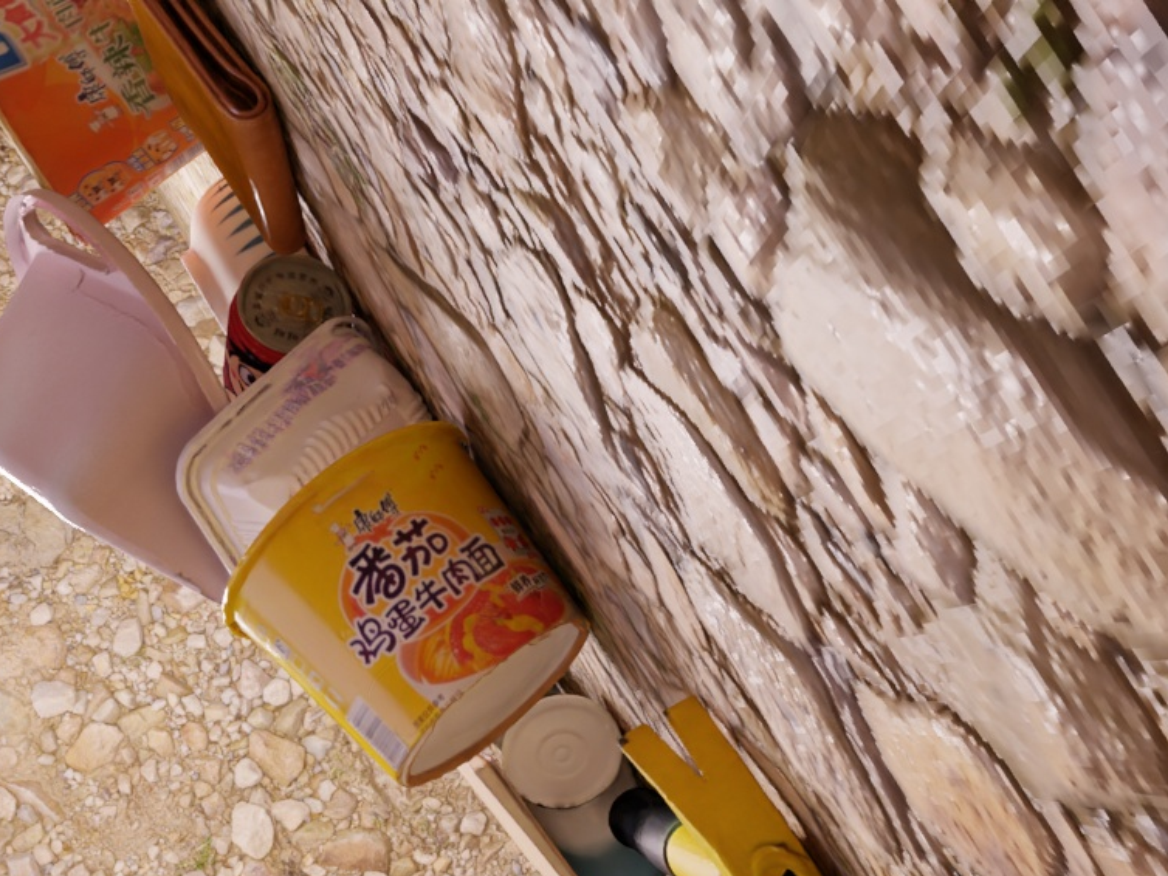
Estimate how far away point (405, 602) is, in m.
0.571
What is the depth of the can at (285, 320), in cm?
78.1
